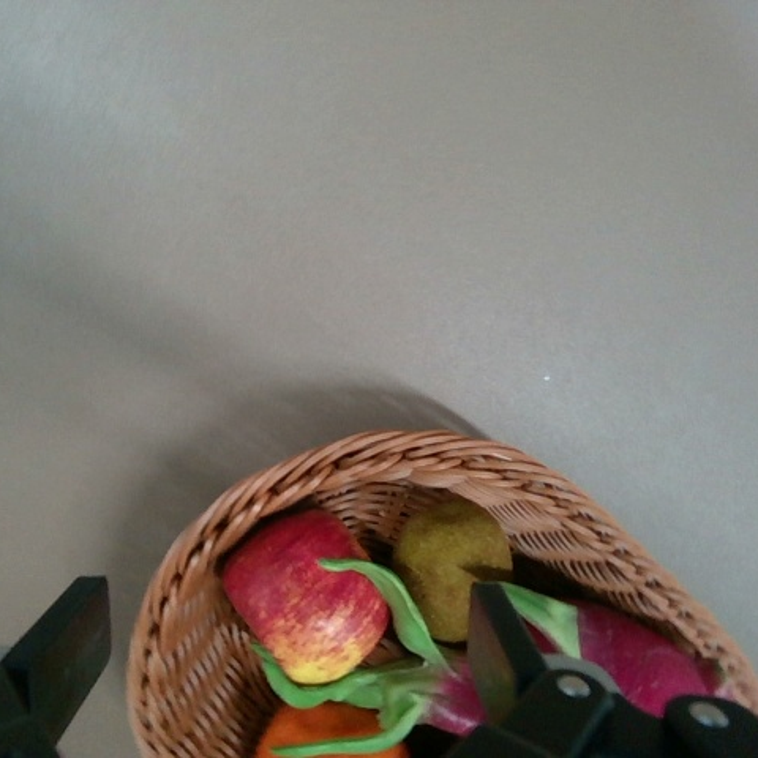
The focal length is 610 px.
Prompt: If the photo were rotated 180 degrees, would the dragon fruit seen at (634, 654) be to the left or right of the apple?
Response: left

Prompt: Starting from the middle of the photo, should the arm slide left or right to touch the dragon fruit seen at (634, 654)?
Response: right

